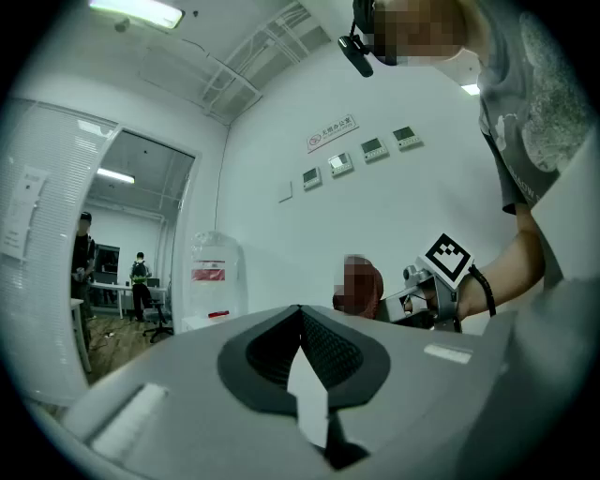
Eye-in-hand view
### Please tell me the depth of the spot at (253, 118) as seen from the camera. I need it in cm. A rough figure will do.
Around 114 cm.

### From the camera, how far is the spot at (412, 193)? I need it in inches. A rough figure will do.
Roughly 14 in from the viewpoint.

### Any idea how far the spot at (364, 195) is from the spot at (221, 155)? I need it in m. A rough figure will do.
Roughly 1.70 m.

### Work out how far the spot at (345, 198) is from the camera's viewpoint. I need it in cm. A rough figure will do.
About 49 cm.

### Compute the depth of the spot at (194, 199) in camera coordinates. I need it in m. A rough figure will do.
That's 1.12 m.

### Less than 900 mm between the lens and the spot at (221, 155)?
nope

